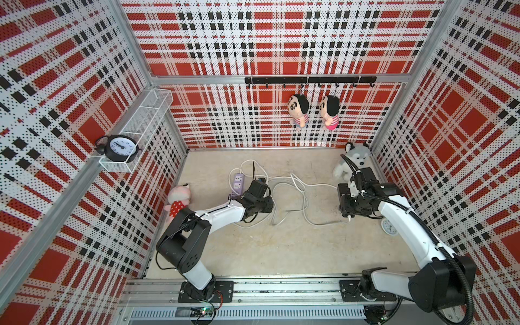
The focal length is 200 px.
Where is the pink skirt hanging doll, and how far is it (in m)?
(329, 106), 0.949 m
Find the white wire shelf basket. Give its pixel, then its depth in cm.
(157, 103), 91.2 cm
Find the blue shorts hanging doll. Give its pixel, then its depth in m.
(298, 104), 0.925 m
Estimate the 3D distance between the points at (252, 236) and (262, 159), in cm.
45.4
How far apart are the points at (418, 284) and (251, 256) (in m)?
0.586
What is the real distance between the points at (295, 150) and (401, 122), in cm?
58.9
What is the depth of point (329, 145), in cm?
128.2
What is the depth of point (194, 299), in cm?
72.7
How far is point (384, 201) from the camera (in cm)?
53.4
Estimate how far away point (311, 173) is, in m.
1.130
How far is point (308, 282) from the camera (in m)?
0.780
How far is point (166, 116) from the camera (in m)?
1.041
